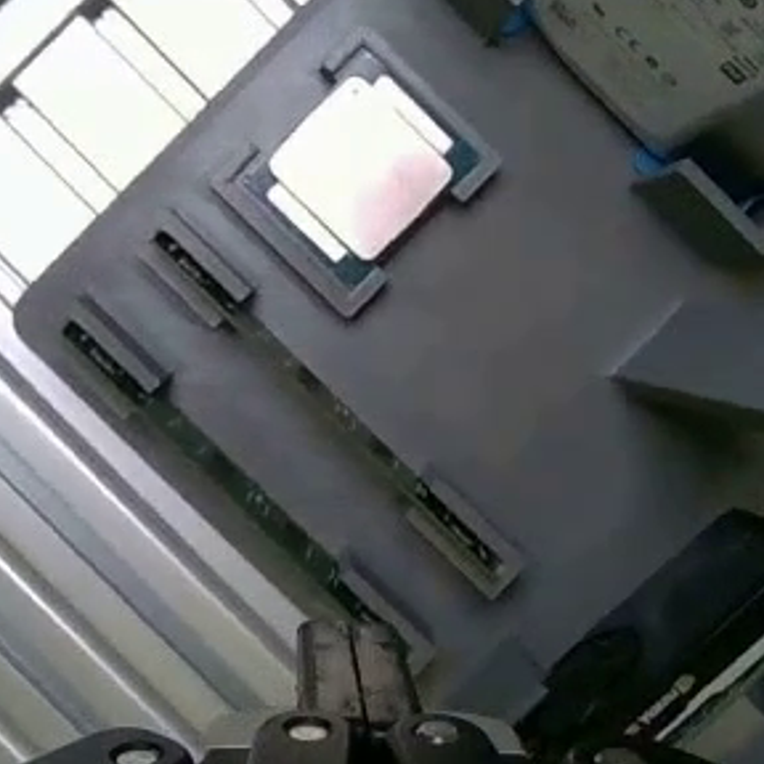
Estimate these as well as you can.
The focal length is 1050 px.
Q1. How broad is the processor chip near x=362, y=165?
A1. roughly 0.042 m

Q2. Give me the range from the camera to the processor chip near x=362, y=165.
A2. roughly 0.299 m

